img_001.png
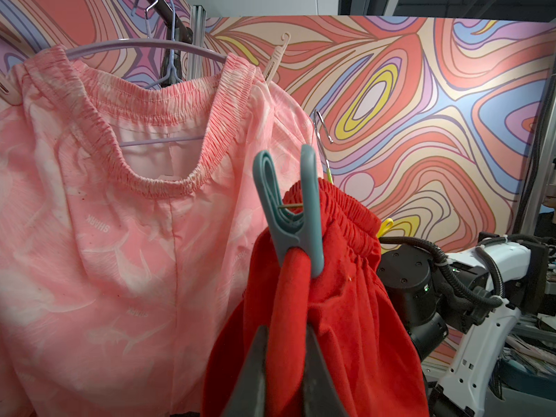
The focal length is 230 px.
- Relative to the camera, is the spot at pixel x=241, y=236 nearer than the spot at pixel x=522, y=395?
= Yes.
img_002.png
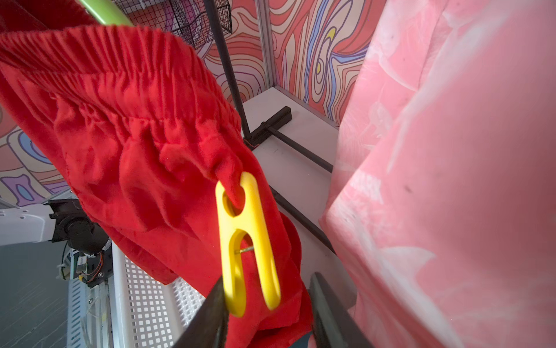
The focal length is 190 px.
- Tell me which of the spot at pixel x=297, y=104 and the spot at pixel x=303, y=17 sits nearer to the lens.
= spot at pixel x=303, y=17
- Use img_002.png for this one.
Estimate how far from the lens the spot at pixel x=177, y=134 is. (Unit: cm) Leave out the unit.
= 8.5
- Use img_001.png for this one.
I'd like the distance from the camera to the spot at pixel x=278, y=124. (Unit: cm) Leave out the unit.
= 31.8
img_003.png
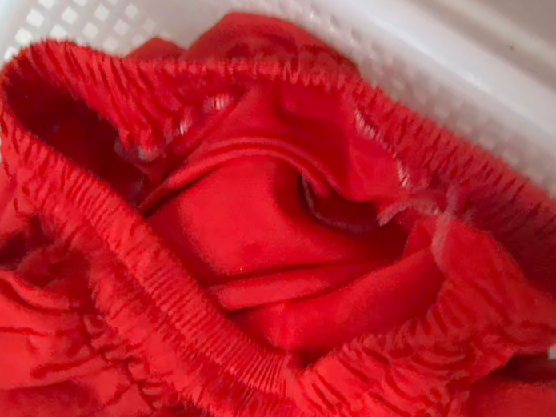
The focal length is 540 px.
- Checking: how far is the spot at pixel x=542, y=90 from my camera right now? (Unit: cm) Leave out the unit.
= 18.7
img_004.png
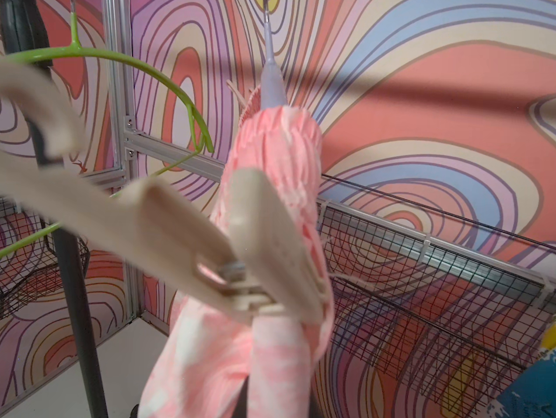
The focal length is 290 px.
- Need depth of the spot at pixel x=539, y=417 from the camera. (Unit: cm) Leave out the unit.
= 20.6
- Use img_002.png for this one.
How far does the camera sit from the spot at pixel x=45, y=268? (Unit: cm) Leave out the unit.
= 50.8
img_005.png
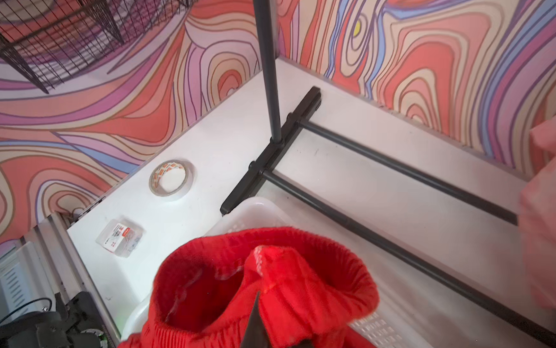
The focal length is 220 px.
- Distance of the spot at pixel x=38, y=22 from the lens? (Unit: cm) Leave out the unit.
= 33.7
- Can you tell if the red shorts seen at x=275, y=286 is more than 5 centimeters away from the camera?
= Yes.
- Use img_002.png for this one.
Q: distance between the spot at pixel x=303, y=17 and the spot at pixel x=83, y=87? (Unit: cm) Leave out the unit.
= 69.8
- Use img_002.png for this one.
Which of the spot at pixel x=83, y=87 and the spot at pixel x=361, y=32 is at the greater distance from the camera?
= spot at pixel x=361, y=32
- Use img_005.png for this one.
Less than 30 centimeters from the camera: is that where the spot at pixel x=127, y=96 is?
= No.
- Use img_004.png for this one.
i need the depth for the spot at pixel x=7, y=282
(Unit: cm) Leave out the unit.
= 53.8
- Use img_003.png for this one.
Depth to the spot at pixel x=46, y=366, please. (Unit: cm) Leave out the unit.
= 20.1
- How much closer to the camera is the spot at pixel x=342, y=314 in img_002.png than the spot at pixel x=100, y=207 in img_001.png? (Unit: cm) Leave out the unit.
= 19.5
